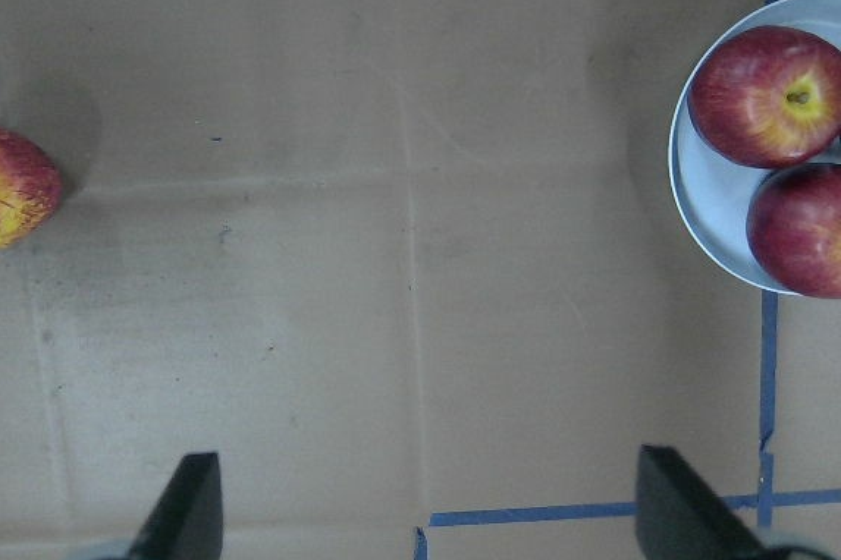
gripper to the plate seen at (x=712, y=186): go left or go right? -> Going by the photo, right.
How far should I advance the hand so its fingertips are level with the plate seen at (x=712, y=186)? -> Approx. 27 cm.
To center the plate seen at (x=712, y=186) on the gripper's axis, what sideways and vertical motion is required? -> Move the gripper 20 cm to the right and 5 cm up.
